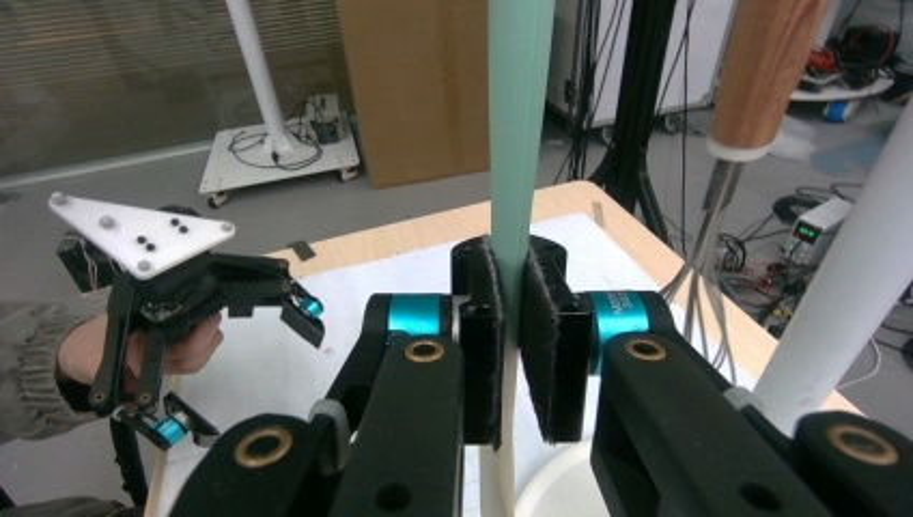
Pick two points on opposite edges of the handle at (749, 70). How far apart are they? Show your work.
True span ≈ 1.8 cm
Opposite edges: (724, 62), (795, 86)
Apparent span = sqrt((795 - 724)^2 + (86 - 62)^2) = 75 px
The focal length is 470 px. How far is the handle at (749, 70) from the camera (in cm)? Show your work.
Depth = focal length * true span / apparent span = 470 * 1.8 / 75 = 11.3 cm
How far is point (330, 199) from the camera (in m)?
1.966
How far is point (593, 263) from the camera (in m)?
0.554
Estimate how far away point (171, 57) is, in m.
2.177
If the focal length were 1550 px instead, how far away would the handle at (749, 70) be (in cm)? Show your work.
Depth = focal length * true span / apparent span = 1550 * 1.8 / 75 = 37.2 cm
